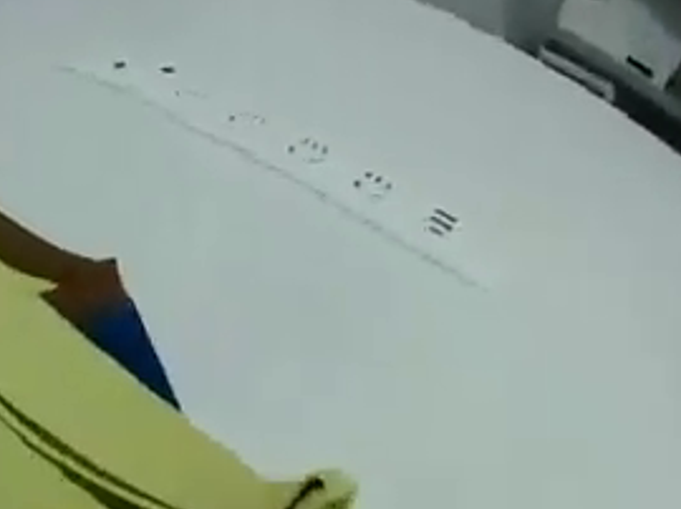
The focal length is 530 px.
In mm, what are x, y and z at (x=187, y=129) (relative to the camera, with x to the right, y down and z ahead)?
(-81, -69, 277)

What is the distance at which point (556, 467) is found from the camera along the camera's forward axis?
0.610ft

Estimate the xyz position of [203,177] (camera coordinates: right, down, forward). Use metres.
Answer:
(-0.065, -0.038, 0.248)

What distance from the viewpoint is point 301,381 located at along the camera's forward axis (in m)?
0.178

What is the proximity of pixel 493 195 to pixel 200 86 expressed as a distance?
0.652 ft

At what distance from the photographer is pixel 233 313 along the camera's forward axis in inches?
7.54

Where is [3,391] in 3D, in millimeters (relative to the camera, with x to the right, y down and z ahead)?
(-98, 40, 130)

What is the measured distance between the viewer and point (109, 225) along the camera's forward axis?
20.4 centimetres

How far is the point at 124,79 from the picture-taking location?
30.4 centimetres

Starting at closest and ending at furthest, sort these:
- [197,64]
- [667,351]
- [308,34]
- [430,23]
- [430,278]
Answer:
[430,278] → [667,351] → [197,64] → [308,34] → [430,23]

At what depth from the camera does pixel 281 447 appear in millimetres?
157

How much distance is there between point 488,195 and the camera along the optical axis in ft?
1.082

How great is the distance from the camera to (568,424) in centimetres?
20.5

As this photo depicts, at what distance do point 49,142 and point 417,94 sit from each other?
0.969ft

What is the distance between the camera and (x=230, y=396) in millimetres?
165

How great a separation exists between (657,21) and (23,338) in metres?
2.152

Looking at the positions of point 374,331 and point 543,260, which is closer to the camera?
point 374,331

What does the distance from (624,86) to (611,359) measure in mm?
1765

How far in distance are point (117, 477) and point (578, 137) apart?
53.4cm

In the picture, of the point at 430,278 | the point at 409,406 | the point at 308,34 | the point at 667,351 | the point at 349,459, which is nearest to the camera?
the point at 349,459

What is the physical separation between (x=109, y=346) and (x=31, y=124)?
15.7 cm

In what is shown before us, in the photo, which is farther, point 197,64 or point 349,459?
point 197,64

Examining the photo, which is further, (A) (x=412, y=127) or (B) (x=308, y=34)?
(B) (x=308, y=34)
